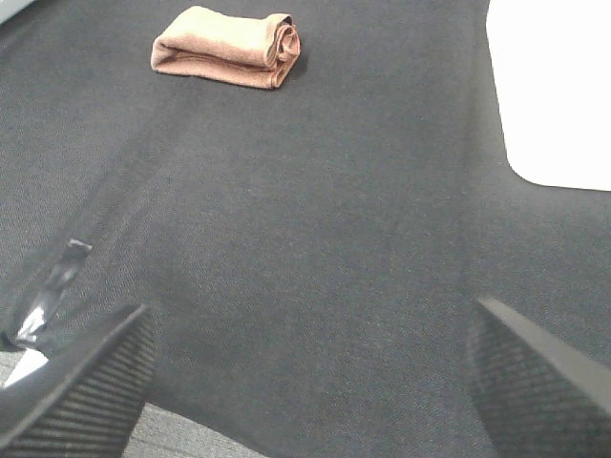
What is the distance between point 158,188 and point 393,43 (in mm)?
350

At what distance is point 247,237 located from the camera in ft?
1.394

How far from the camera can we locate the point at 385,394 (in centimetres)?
33.8

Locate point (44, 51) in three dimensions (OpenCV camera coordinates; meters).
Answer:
(-0.329, -0.204, 0.608)

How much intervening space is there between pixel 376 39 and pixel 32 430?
24.15 inches

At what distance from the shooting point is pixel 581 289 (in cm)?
38.4

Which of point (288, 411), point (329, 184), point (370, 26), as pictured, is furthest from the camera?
point (370, 26)

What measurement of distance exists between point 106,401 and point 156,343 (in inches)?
11.38

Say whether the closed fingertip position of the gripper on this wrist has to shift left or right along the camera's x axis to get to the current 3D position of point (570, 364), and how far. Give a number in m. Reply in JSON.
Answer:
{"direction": "right", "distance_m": 0.047}

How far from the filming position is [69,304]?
1.273ft

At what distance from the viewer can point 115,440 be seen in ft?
0.322

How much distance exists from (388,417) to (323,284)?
0.365 feet

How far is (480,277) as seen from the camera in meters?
0.394

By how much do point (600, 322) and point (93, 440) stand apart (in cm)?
38.4

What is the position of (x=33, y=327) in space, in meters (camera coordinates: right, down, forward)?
(-0.212, 0.090, 0.377)

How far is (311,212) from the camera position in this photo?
0.441 meters

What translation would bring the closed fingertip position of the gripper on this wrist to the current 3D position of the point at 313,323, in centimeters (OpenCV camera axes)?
(0.6, 5.6, 25.2)

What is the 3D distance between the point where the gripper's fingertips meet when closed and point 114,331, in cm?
4.5

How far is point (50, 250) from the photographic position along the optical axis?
421 millimetres

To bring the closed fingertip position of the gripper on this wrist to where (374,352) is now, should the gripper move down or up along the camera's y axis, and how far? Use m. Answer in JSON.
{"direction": "down", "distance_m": 0.073}

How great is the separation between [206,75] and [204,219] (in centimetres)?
21.5

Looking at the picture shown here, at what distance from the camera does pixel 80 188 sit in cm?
46.4

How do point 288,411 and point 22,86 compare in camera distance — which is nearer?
point 288,411

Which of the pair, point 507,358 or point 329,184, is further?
point 329,184

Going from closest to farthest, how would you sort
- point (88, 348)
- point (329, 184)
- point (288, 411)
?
1. point (88, 348)
2. point (288, 411)
3. point (329, 184)

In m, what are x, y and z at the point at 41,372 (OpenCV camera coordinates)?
(-0.047, 0.028, 0.085)

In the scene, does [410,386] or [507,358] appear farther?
[410,386]
